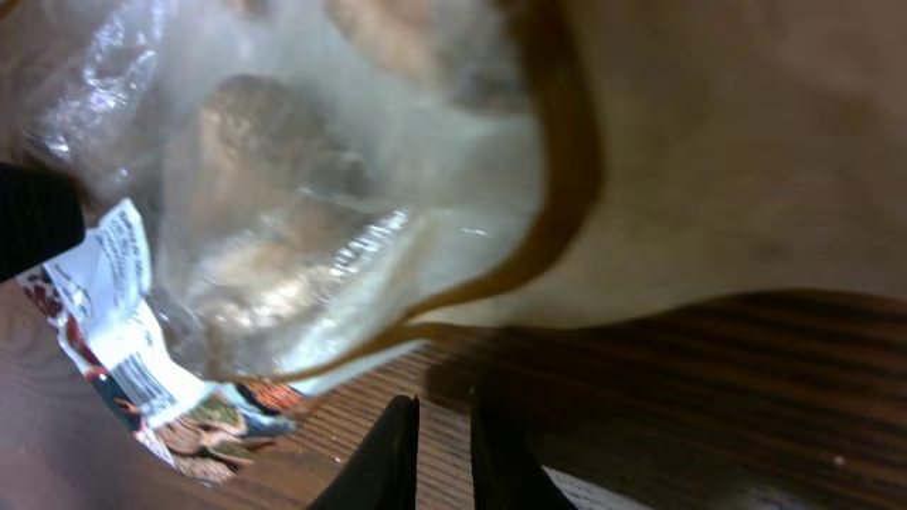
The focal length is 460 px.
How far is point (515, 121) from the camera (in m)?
0.070
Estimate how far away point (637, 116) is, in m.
0.064
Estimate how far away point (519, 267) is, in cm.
7.8
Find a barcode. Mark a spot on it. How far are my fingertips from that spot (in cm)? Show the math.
Where the fingertips would meet: pixel (448, 421), depth ≈ 9.5 cm
Barcode: pixel (152, 398), depth ≈ 11.4 cm
Ahead = object depth − fingertip depth = 11.4 − 9.5 = 1.9 cm
Right of the fingertips ≈ -7.4 cm
Down from the fingertips ≈ 0.2 cm
Straight-line distance = √(ahead² + right² + down²) = √(1.9² + (-7.4)² + 0.2²) = 7.6 cm
